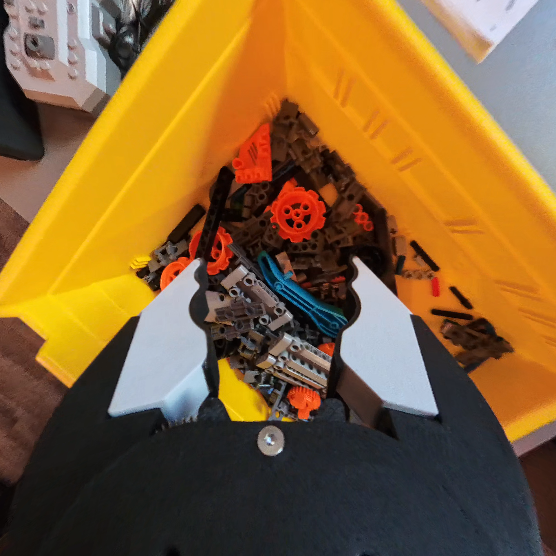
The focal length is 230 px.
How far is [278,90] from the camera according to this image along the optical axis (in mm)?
152

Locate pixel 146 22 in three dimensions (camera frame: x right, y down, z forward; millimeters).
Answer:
(-92, -179, 163)

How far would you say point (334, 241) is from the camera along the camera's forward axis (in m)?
0.177

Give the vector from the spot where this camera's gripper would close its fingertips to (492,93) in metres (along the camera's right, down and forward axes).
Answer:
(0.147, -0.112, 0.007)

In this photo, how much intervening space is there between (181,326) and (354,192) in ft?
0.483

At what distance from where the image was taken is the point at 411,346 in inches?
2.99

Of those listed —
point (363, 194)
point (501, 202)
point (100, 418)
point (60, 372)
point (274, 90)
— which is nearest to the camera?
point (100, 418)

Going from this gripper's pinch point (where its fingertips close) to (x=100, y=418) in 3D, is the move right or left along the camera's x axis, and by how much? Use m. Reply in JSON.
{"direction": "left", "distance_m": 0.044}

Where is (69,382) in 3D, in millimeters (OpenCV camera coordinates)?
(-110, 55, 123)

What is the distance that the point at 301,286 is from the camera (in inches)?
7.29

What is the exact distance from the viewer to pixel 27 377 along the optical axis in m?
1.196

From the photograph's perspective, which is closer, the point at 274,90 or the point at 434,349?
the point at 434,349

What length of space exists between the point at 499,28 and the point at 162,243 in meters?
0.277

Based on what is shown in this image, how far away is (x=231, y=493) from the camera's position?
43mm

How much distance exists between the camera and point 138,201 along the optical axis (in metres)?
0.136

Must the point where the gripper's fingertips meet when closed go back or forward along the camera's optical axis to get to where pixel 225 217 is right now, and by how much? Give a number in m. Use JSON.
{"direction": "forward", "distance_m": 0.038}

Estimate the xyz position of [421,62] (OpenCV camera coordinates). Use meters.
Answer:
(0.048, -0.072, 0.078)

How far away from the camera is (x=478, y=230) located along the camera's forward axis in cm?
11.6

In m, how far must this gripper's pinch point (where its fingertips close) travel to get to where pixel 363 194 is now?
0.081

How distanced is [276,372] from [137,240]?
5.83 inches

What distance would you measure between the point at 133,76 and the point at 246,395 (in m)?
0.211

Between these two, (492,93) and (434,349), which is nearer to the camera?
(434,349)

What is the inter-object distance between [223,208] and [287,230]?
0.055 metres

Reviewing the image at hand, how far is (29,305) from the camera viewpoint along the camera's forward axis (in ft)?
0.429

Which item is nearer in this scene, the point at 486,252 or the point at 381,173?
the point at 486,252

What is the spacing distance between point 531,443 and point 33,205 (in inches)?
19.83

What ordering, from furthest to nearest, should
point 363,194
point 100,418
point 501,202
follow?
point 363,194 > point 501,202 > point 100,418
